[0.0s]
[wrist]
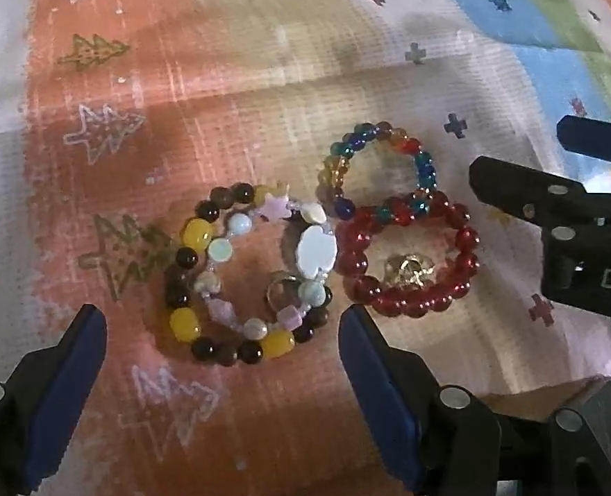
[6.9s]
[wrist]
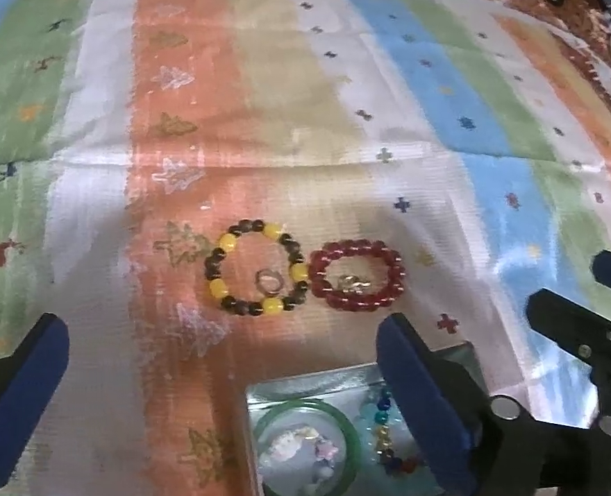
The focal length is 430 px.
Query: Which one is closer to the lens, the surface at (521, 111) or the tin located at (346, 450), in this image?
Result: tin located at (346, 450)
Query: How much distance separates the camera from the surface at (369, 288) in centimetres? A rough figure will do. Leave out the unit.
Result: 32
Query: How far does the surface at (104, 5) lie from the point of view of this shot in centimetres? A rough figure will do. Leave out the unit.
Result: 43
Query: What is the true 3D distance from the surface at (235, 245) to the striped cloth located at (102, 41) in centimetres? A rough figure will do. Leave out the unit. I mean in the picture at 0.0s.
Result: 15
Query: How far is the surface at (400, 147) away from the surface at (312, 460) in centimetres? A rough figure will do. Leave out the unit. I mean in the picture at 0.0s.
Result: 16
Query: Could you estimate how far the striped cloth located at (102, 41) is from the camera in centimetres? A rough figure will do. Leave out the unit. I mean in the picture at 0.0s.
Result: 20
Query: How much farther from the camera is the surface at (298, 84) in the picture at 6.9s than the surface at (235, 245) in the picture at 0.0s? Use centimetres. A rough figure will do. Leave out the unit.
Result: 24
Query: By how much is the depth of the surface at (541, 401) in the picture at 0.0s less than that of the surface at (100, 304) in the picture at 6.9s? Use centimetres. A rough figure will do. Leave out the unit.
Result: 7
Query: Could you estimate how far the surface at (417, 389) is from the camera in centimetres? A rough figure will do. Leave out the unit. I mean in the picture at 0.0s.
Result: 9
